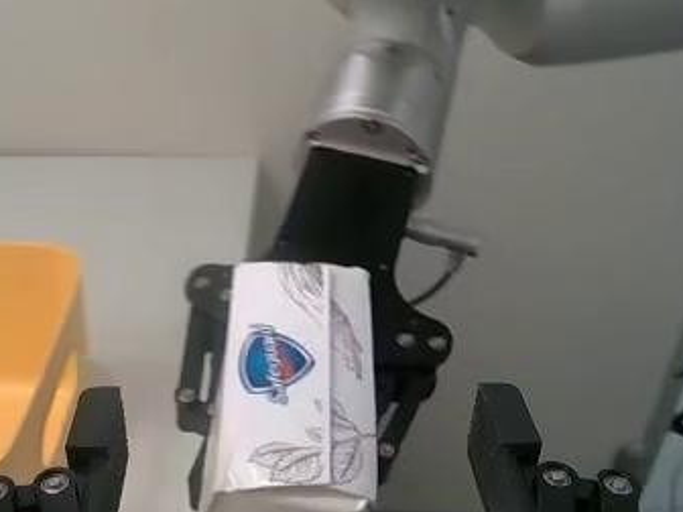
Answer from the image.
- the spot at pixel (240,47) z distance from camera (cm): 82.7
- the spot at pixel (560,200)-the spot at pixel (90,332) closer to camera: spot at pixel (90,332)
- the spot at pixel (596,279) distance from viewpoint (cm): 101.5
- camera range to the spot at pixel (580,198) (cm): 94.8
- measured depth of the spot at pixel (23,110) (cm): 85.1
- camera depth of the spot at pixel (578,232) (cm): 97.5
